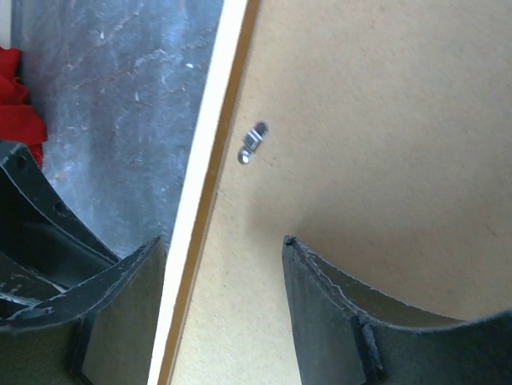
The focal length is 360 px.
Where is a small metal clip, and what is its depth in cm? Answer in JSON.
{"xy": [254, 136], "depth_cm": 16.9}
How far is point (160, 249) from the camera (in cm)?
13.7
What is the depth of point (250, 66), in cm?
17.0
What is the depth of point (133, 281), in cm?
9.9
